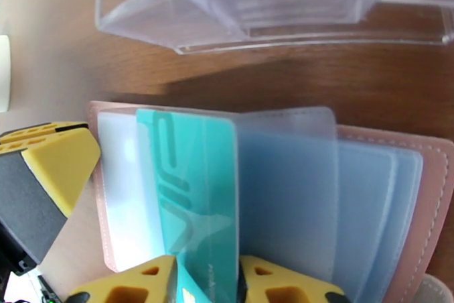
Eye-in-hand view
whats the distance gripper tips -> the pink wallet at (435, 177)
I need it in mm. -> 74mm
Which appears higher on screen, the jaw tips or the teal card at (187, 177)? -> the teal card at (187, 177)
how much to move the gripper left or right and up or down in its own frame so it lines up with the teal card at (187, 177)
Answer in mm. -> 10mm to the left and 32mm up
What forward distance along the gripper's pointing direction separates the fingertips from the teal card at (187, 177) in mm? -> 7mm
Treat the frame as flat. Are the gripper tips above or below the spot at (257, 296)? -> above
